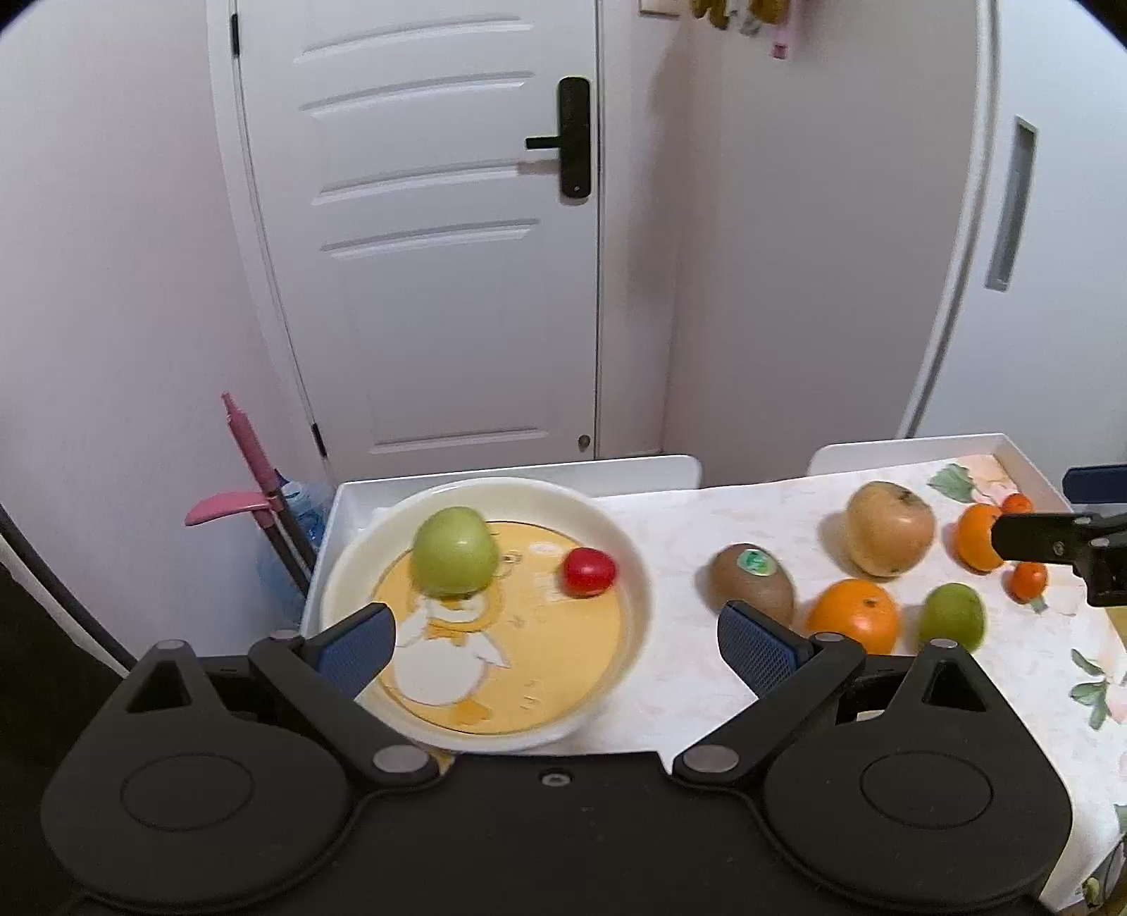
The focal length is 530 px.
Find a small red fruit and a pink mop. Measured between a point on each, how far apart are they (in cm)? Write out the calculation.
Small red fruit: pixel (589, 571), depth ≈ 32.0 cm
Pink mop: pixel (253, 456), depth ≈ 44.5 cm
Difference across the image ≈ 32.2 cm
Depth difference = 44.5 - 32.0 = 12.5 cm
Distance = √(difference across the image² + depth difference²) = √(32.2² + 12.5²) = 34.5 cm
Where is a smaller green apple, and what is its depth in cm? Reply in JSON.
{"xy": [953, 617], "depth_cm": 25.8}
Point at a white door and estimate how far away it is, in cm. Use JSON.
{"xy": [437, 247], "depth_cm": 106.0}
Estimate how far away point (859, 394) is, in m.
0.569
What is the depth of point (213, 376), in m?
0.885
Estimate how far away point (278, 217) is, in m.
0.942
